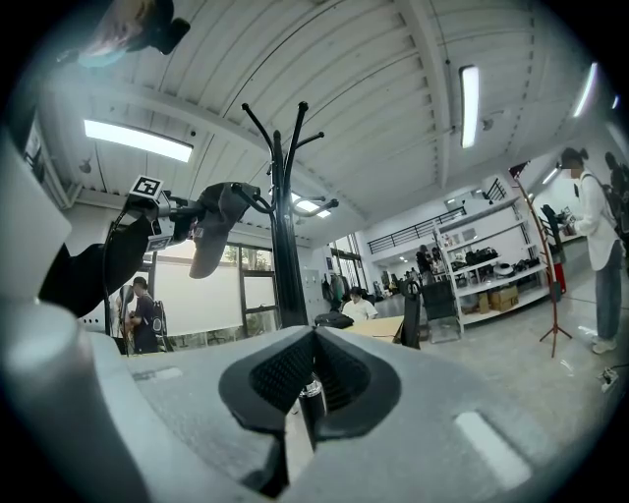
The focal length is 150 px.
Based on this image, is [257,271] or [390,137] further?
[257,271]

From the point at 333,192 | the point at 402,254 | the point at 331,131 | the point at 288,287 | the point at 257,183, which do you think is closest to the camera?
the point at 288,287

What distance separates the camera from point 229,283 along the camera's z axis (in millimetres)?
2782

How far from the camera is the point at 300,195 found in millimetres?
2010

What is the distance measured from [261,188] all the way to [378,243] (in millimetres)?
4358

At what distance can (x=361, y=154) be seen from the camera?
180.3 cm

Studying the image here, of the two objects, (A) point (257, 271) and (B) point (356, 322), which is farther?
(A) point (257, 271)

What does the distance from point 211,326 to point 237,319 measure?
536mm

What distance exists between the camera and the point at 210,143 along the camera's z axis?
1202 millimetres

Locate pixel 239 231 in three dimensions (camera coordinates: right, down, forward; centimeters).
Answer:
(-164.6, -49.7, 286.3)

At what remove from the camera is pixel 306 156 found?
1.72 m

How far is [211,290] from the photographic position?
8.066ft

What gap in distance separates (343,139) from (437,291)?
2.50m

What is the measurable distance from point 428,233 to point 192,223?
19.934ft

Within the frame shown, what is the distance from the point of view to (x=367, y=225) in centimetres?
375.5

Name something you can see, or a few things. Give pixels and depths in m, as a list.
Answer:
- stand (285,246): 0.307 m
- cap (218,221): 0.341 m

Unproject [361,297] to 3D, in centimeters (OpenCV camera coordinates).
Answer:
(69.0, 67.8, 229.8)

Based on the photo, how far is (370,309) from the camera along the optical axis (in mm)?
2106
